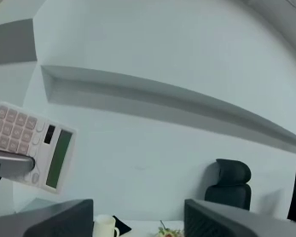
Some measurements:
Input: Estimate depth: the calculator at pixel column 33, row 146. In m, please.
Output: 0.156 m, roughly.
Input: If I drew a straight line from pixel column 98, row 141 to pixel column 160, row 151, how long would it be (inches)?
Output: They're about 13.9 in apart.
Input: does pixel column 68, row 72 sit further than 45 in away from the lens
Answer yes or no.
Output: No
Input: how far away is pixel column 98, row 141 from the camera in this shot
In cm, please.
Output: 65.5 cm or so.
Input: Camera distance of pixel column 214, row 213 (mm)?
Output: Somewhere near 58 mm.
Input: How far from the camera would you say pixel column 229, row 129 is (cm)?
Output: Approximately 88.1 cm.
